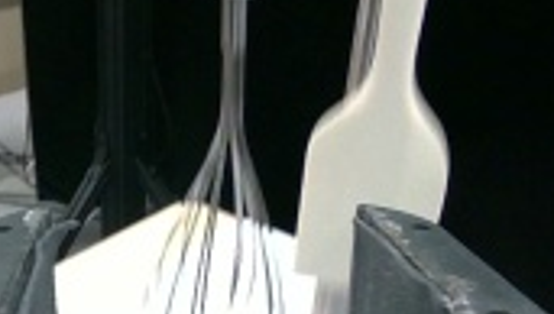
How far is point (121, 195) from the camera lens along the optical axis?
1549 millimetres

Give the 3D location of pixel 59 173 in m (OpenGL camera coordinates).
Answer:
(-0.512, -0.036, -1.606)

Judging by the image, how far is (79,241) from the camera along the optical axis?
1.707m

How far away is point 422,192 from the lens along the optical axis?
0.216m

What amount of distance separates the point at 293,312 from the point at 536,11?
29.21 inches

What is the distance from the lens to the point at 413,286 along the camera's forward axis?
88mm

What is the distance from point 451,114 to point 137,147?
0.668 meters

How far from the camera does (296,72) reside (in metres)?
1.340

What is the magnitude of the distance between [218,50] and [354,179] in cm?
122.9

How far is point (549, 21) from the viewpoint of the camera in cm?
109.4

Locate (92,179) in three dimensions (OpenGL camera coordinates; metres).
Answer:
(-0.408, -0.049, -1.512)

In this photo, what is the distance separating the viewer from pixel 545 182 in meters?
1.166

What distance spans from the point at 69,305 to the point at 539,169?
2.793ft

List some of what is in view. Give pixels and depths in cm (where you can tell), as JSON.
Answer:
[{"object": "pale spatula", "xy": [377, 131], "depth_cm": 20.8}, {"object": "whisk", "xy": [231, 147]}]

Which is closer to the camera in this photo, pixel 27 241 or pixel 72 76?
pixel 27 241

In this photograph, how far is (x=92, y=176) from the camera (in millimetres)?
1515
